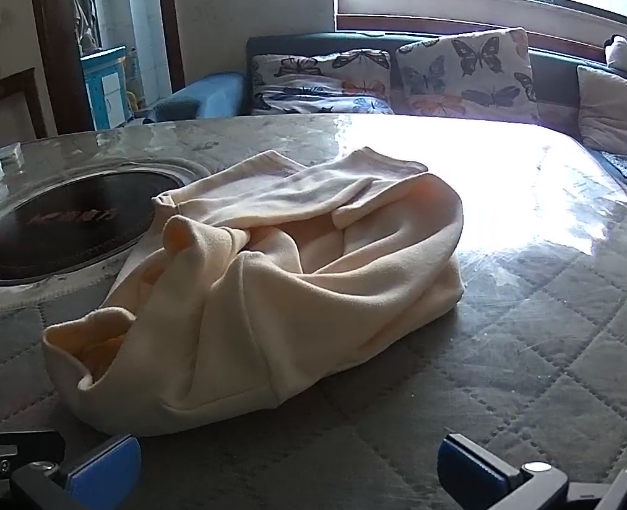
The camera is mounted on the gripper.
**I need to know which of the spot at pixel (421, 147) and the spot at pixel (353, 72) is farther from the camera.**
The spot at pixel (353, 72)

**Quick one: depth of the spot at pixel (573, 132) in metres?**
1.87 m

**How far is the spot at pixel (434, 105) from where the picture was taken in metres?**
1.85 m

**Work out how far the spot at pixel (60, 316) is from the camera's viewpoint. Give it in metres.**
0.26 m

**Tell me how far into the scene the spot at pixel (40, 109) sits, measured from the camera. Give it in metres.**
2.25 m

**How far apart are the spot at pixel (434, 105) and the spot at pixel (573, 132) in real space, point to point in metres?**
0.70 m

